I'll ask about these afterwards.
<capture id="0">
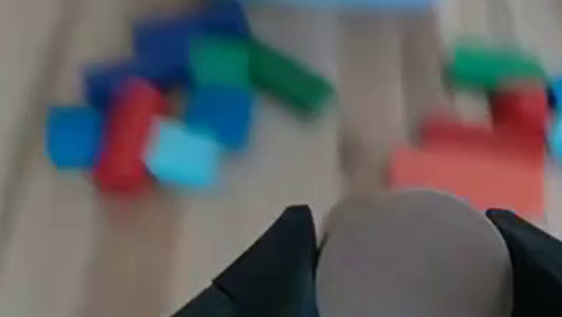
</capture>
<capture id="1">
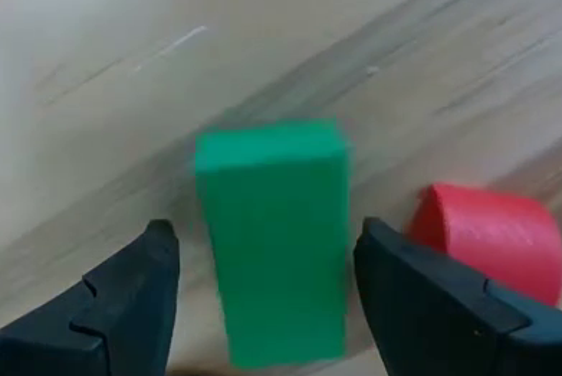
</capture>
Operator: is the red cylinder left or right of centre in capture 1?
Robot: right
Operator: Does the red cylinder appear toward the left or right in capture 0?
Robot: left
